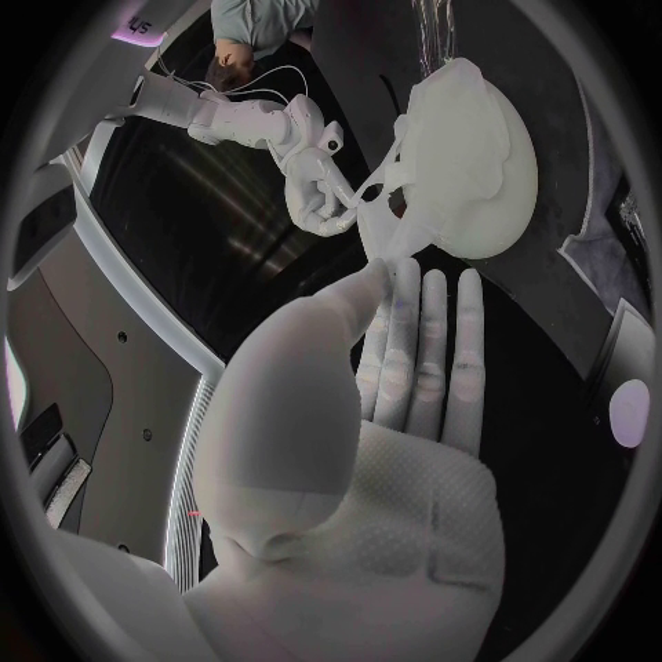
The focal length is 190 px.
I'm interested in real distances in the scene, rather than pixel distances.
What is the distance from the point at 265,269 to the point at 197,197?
0.595 metres

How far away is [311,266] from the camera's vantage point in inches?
49.76

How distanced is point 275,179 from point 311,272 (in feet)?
1.803

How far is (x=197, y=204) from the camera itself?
2.872 feet

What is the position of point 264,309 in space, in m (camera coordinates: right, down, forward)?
(-0.526, -0.136, 1.365)

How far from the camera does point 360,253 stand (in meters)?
1.129

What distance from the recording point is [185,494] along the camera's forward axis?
31.95 inches

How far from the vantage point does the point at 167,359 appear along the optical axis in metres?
1.018

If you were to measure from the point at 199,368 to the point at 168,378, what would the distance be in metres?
0.274

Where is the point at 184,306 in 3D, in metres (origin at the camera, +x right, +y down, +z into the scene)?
(-1.160, -0.156, 1.184)

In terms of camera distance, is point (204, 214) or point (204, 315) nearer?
point (204, 214)

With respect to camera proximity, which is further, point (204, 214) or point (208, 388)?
point (208, 388)

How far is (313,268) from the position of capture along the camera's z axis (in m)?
1.273

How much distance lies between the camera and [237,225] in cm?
101.4

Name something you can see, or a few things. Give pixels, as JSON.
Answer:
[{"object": "balloon", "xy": [466, 155]}]

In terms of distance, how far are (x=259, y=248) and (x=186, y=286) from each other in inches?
24.20

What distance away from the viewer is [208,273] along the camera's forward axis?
1.116 metres
